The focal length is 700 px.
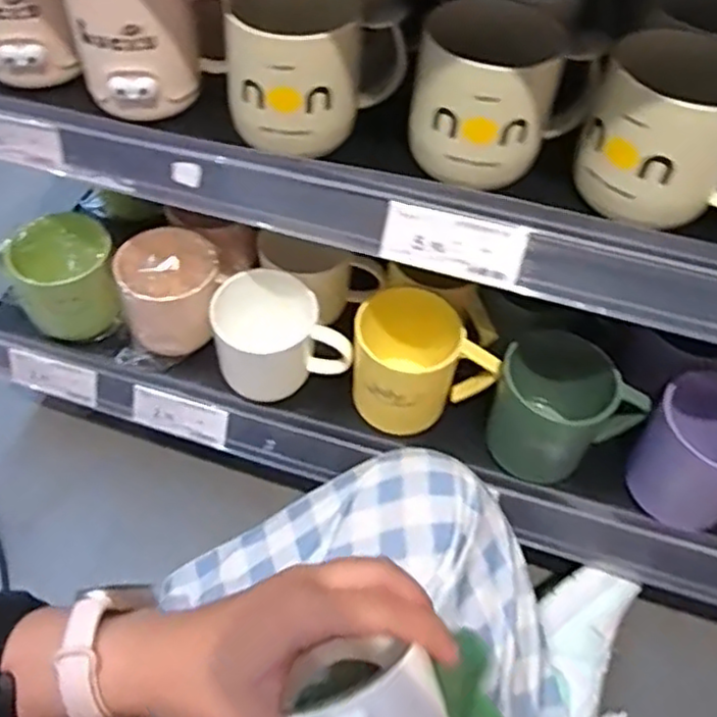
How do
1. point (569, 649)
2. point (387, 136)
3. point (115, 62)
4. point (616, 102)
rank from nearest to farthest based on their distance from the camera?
point (616, 102) → point (115, 62) → point (387, 136) → point (569, 649)

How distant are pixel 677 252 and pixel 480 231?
0.12 m

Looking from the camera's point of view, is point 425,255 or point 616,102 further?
point 425,255

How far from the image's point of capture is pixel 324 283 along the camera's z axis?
0.59 m

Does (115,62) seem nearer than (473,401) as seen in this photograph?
Yes

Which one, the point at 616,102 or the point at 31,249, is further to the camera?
the point at 31,249

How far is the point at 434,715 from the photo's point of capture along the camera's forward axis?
1.043 ft

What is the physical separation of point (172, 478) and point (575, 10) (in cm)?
54.8

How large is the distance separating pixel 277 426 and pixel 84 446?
0.831ft

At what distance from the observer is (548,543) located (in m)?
0.60

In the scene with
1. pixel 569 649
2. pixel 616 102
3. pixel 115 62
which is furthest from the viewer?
pixel 569 649

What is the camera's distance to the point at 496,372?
55.7 centimetres

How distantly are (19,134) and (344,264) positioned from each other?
272 mm

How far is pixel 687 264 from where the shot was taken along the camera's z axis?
429 millimetres

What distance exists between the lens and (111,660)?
0.32 m

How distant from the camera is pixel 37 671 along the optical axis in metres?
0.34

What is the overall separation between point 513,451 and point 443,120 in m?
0.27

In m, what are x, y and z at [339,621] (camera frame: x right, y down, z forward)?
(-0.009, 0.111, 0.325)

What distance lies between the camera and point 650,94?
36.7cm

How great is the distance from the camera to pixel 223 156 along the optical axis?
0.46m

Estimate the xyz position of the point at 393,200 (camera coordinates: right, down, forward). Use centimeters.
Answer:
(2.2, -10.4, 44.5)

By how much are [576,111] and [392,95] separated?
4.85 inches

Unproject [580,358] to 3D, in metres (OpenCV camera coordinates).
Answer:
(0.174, -0.004, 0.562)
